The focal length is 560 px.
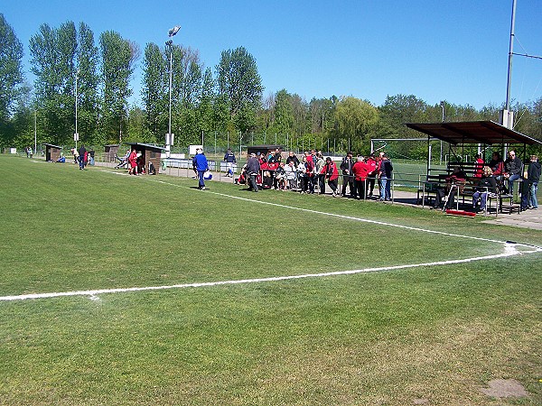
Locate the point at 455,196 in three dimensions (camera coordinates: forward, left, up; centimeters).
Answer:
(1984, -651, 24)

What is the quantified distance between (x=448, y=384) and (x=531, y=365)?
1.00 m

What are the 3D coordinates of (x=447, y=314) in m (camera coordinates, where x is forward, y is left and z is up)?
(6.59, -2.07, -1.30)

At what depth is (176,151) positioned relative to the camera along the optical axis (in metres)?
63.8

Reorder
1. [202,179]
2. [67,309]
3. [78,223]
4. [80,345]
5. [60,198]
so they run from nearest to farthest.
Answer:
[80,345] → [67,309] → [78,223] → [60,198] → [202,179]

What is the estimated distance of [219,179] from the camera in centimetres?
3481

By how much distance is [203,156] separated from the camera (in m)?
26.9

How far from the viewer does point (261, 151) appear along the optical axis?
3722 cm

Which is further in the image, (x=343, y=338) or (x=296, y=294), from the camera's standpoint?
(x=296, y=294)

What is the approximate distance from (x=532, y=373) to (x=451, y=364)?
68 centimetres

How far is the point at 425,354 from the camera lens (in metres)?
5.32

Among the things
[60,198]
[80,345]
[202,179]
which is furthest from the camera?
[202,179]

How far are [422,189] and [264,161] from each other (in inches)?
355

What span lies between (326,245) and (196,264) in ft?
10.6

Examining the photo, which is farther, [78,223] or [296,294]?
[78,223]

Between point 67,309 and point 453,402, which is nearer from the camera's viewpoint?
point 453,402

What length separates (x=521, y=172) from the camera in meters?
19.9

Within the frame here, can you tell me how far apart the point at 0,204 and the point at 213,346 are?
14.1 meters

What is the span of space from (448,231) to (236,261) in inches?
267

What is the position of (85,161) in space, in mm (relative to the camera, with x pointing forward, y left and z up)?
(44188, 14559, 3224)

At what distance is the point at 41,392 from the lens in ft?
14.2

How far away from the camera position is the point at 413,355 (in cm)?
529

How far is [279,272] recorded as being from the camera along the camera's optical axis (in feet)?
28.5
